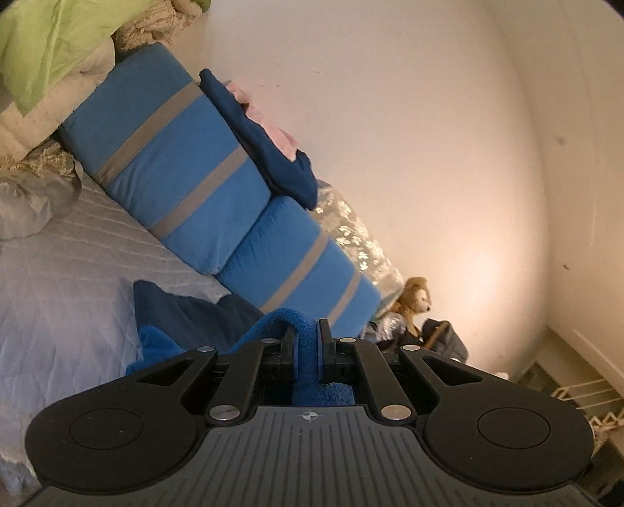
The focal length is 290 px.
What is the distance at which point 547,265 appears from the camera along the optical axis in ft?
6.358

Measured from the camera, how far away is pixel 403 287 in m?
1.225

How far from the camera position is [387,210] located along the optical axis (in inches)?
47.91

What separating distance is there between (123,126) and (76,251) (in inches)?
10.66

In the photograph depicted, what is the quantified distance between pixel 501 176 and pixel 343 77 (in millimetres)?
1064

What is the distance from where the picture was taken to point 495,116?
46.00 inches

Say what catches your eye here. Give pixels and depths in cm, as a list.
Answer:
- bed [70, 280]: 31.8 cm
- stuffed lion [415, 298]: 132.7 cm
- wall [448, 175]: 123.2 cm

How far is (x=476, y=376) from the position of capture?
0.233 ft

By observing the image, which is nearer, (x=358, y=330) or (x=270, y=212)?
(x=270, y=212)

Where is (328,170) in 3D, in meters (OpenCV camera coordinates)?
(0.067, -0.343, 1.054)

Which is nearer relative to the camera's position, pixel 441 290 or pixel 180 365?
pixel 180 365

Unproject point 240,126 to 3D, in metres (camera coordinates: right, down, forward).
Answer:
(-0.170, -0.328, 0.642)

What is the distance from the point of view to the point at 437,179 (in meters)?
1.224

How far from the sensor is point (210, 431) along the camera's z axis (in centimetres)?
5.3

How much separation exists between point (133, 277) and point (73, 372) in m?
0.266

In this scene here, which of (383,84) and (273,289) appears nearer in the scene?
(273,289)

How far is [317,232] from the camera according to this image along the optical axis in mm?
862

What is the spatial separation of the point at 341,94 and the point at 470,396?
1.087m
